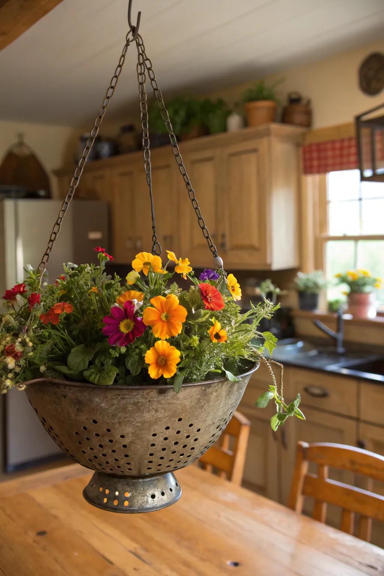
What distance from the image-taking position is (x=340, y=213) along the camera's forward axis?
3473 mm

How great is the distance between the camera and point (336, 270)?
139 inches

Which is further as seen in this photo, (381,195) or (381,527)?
(381,195)

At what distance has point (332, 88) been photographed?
331 cm

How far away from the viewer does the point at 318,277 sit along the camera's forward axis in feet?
11.4

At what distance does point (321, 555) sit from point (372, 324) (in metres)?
1.99

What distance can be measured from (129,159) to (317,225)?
1522mm

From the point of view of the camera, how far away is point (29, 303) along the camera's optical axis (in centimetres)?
88

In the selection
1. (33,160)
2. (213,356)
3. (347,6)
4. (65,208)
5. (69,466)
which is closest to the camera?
(213,356)

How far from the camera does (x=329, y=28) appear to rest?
2.76 m

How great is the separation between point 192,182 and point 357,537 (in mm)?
2656

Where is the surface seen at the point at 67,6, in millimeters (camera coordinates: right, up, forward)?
(-514, 1164, 2381)

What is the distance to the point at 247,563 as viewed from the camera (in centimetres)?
137

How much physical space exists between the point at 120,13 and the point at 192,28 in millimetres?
369

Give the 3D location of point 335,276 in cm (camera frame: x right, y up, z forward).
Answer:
(83, 6, 333)

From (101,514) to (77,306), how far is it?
98cm

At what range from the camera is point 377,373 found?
311cm

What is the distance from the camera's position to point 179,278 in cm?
394

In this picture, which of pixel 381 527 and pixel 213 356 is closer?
pixel 213 356

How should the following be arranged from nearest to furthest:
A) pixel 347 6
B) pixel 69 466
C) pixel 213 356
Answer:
pixel 213 356 → pixel 69 466 → pixel 347 6

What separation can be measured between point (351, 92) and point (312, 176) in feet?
1.75

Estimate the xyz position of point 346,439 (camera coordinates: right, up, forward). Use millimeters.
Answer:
(719, -707, 2686)

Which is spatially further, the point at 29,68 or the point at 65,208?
the point at 29,68
